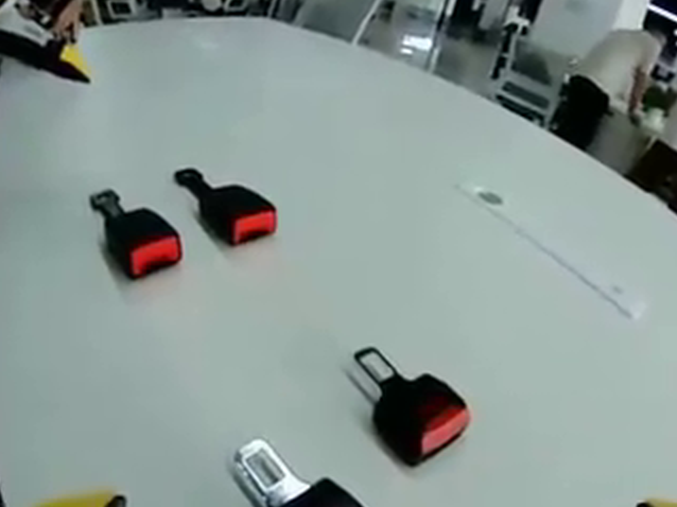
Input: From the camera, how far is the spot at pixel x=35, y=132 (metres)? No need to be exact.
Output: 0.55 m
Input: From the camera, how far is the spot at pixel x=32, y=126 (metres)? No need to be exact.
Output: 0.56 m
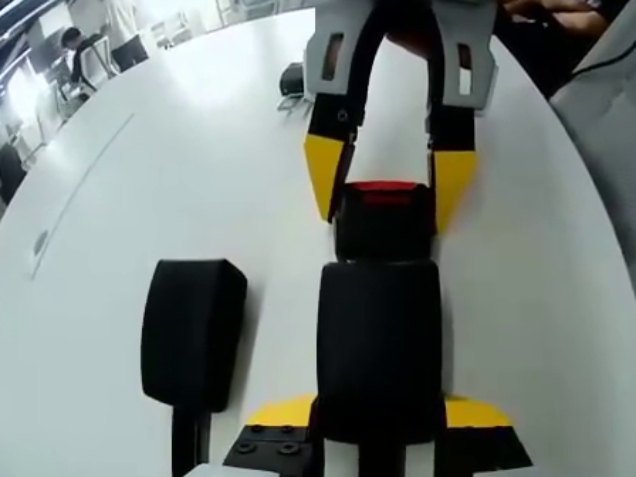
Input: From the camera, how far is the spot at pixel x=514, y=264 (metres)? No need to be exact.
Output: 0.15 m
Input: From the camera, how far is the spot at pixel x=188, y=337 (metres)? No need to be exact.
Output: 0.13 m
